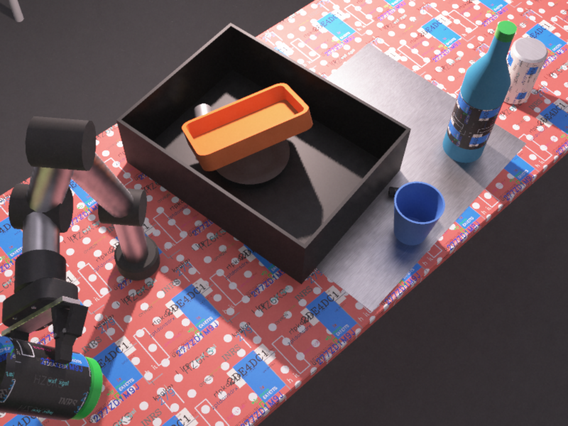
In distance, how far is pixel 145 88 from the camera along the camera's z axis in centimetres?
234.7

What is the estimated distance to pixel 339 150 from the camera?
1399 mm

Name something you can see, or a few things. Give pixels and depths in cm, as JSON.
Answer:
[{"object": "bottle", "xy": [480, 99], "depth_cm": 125.0}, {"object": "can", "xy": [525, 68], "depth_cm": 138.8}]

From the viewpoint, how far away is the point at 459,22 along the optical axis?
159.4 cm

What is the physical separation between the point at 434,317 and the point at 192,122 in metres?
0.937

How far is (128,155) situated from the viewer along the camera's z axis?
1346 mm

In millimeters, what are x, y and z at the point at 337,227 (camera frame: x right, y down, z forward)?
(88, 24, 1241)

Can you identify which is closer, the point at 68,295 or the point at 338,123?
the point at 68,295

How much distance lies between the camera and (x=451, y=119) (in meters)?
1.353

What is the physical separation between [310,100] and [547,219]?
3.377ft

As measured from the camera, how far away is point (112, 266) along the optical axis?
4.135ft

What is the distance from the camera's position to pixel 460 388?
185.6 centimetres

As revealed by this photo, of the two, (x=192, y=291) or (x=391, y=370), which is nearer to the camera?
(x=192, y=291)

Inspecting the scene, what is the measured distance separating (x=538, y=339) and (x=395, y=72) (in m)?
0.852

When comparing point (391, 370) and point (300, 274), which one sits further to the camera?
point (391, 370)

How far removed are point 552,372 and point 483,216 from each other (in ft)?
2.453

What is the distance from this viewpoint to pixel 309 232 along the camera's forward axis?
4.272 ft

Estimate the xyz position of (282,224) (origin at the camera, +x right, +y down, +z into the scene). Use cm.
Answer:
(-0.3, 1.9, 131.0)
